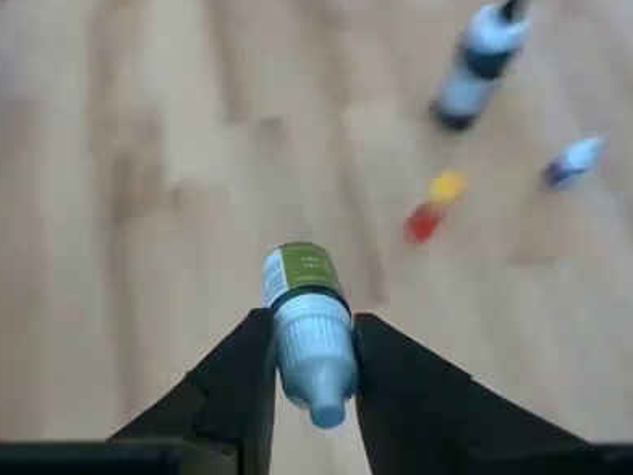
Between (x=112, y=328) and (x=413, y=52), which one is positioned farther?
(x=413, y=52)

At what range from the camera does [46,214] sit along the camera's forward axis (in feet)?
1.136

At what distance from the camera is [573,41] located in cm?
45.0

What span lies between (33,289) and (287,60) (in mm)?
254

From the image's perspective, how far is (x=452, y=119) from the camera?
392 millimetres

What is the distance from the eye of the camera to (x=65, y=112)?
0.379m

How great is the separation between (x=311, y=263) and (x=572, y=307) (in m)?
0.295

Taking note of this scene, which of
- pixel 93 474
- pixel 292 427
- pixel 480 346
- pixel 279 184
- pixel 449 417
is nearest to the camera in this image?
pixel 93 474

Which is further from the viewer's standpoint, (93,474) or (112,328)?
(112,328)

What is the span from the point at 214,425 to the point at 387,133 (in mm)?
357

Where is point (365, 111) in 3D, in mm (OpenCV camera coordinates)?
(35, -96, 404)

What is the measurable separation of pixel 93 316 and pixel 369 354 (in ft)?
0.919

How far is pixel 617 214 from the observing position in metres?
0.388

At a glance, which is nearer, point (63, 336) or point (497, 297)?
point (63, 336)

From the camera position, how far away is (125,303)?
0.328 metres

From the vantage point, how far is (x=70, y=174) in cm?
36.0

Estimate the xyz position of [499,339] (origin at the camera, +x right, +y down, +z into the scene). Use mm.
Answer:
(115, 65, 344)

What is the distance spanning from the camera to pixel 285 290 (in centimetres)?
10.9

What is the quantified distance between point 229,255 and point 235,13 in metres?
0.214

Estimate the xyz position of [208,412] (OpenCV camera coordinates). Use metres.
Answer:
(-0.014, 0.022, 0.064)

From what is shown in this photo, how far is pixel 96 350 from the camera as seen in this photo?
31.5cm

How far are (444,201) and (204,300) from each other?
0.525 feet

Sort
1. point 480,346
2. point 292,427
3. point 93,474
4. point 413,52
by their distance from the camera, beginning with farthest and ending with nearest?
point 413,52
point 480,346
point 292,427
point 93,474
